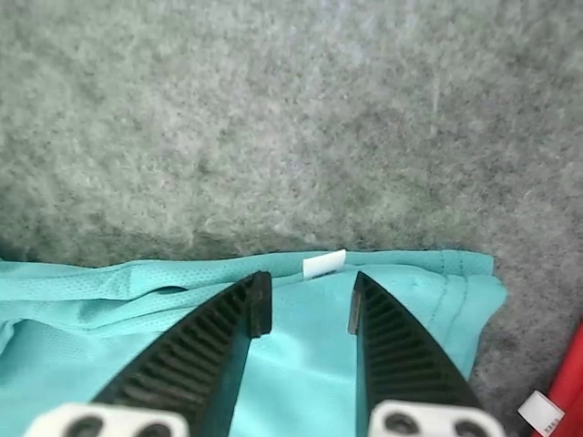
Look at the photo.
**Tell me if the teal shirt at x=428, y=301 is nearer to the camera than 190 mm. (Y/N)**
Y.

**Tell me the distance from the viewpoint to the small white tag at x=325, y=264. A rough figure will do. Tell me briefly.**
Maybe 151 mm.

**The point at x=495, y=224 — depth? A rough figure will do. Tell me briefly.**
Maybe 150 mm.

